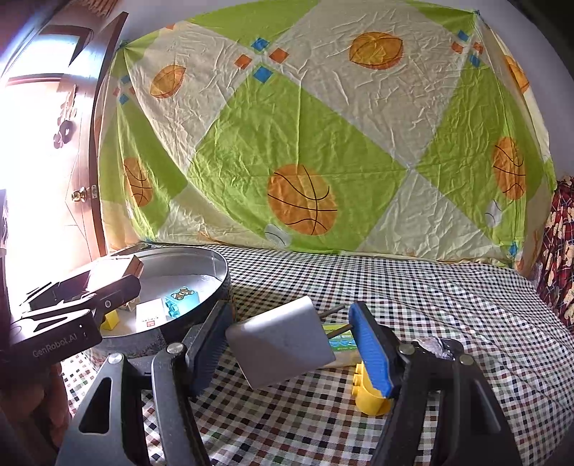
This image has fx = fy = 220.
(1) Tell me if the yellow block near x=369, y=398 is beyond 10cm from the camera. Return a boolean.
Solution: True
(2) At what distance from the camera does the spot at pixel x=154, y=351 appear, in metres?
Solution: Looks like 0.158m.
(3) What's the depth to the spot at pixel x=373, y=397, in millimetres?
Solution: Close to 135mm.
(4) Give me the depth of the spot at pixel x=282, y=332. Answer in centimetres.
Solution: About 9.8cm.
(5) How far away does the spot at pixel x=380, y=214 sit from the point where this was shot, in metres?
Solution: Close to 0.446m.
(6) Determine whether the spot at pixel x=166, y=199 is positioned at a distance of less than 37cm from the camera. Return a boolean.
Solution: False
